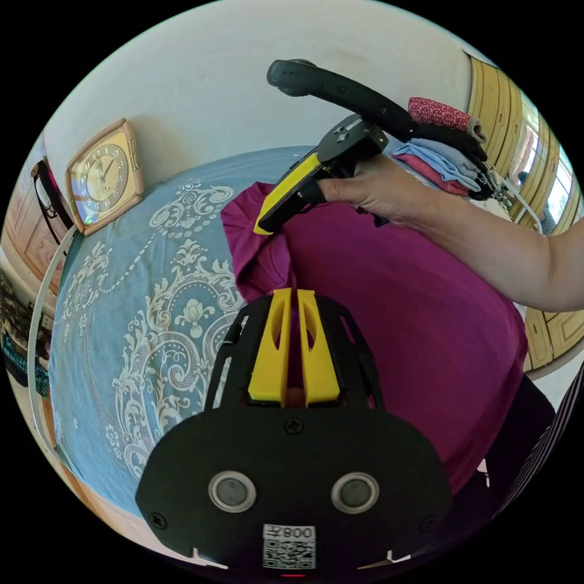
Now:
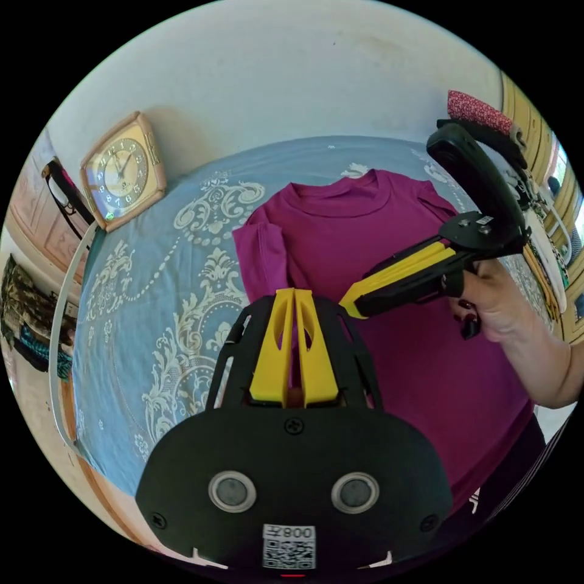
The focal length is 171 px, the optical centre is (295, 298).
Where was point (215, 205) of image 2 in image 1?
[188, 205]
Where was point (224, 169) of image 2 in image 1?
[198, 176]
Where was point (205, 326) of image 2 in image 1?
[174, 305]
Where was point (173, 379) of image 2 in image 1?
[142, 358]
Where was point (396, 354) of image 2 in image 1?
[355, 315]
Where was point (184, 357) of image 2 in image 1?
[153, 334]
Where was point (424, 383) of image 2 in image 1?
[390, 343]
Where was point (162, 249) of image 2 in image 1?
[138, 245]
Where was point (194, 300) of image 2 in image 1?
[166, 283]
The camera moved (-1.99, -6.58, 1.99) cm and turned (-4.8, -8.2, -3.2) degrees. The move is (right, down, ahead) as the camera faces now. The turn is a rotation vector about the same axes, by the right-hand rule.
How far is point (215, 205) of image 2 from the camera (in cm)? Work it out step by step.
Same point in image 1: (188, 205)
Lens distortion: too large to triangulate
Depth by eye ≈ 37.3 cm
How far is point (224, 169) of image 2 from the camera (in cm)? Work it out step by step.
Same point in image 1: (198, 176)
Lens distortion: too large to triangulate
Depth by eye ≈ 45.6 cm
